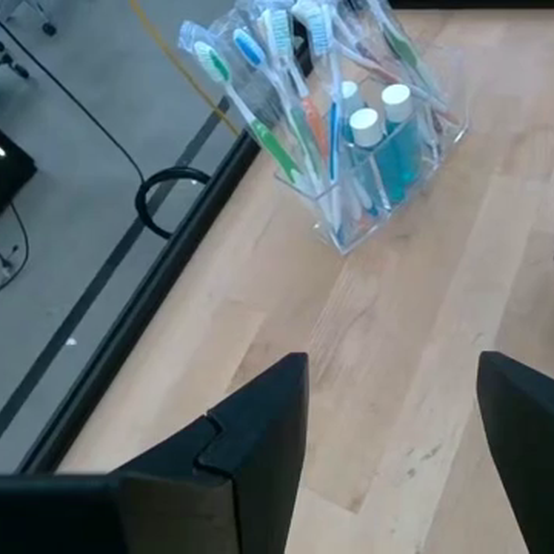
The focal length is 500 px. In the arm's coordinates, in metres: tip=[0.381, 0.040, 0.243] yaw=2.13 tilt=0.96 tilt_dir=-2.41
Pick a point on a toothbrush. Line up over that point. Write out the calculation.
Toothbrush: at (214, 66)
Spot straight below the gripper: (459, 529)
Error right in the image ≈ -0.122 m
Error up in the image ≈ 0.269 m
Image right, in the arm's axes = (cos(yaw), sin(yaw)) = (cos(2.13), sin(2.13)) = (-0.531, 0.848)
Image up, in the arm's axes = (-sin(yaw), cos(yaw)) = (-0.848, -0.531)
Move = error right × image right + error up × image up = -0.122 × (-0.531, 0.848) + 0.269 × (-0.848, -0.531) = (-0.163, -0.246) m
Goal = tip + move = (0.381, 0.040) + (-0.163, -0.246) = (0.218, -0.206) m
Length of the move = √((-0.163)² + (-0.246)²) = 0.295 m
Lined up to begin with (within 0.02 m)? 0.295 ≥ 0.02, so no
